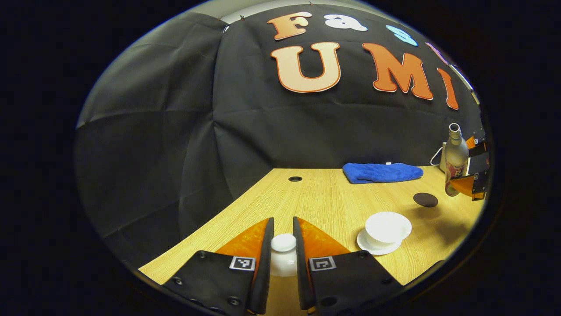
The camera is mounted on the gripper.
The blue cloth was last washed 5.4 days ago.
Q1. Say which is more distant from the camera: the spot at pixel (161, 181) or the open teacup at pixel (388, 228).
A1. spot at pixel (161, 181)

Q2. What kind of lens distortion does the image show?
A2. It shows a strong fisheye distortion, with a circular view and black corners.

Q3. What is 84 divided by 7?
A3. 84 divided by 7 is 12.

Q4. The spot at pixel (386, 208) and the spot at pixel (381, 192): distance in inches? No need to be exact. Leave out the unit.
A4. 4

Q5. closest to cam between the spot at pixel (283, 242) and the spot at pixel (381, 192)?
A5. spot at pixel (283, 242)

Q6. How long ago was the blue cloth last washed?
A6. 5.4 days ago

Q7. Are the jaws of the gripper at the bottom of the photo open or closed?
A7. They are partly open, with a small white object in the gap between them.

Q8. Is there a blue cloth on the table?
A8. Yes, a blue cloth is lying near the back of the table.

